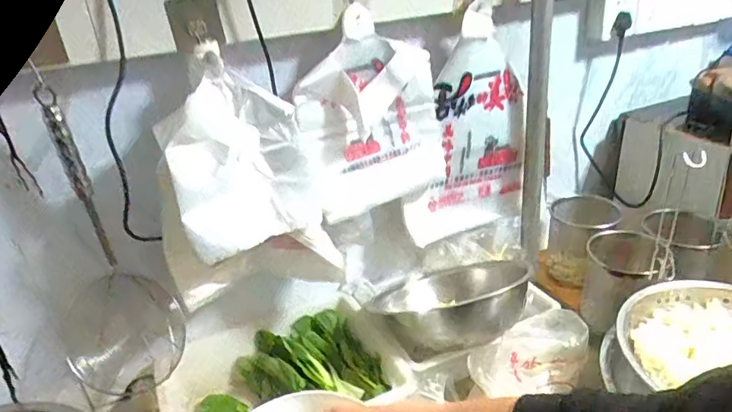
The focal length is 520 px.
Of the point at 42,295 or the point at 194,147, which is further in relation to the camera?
the point at 42,295

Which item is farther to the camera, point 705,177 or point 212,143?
point 705,177

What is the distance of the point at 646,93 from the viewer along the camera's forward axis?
1043mm

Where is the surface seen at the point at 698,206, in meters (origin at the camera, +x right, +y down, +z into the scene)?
(0.602, 0.001, 0.939)

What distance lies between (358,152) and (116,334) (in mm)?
473

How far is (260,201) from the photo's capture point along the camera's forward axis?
72.0 cm

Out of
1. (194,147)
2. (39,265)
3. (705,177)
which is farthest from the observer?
(705,177)

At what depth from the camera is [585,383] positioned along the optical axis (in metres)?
0.83

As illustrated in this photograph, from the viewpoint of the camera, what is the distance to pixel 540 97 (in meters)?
1.01

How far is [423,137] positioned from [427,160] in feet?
0.15

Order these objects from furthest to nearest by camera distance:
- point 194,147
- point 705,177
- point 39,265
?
point 705,177 → point 39,265 → point 194,147

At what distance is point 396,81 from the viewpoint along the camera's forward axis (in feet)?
2.56

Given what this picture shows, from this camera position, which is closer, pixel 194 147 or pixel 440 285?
pixel 194 147

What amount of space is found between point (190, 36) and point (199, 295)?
37.3 cm

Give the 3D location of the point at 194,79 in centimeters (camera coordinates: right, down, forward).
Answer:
(-21.5, -15.9, 65.1)

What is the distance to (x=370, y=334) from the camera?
873 mm

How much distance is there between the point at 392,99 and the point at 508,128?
0.810 feet

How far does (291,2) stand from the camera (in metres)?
0.70

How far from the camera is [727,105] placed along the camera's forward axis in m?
0.88

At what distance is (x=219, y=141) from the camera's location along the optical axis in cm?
66.9

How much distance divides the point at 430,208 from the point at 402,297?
0.547 ft

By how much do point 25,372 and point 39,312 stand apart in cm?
10.7

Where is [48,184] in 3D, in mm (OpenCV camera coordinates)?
(-421, -29, 688)
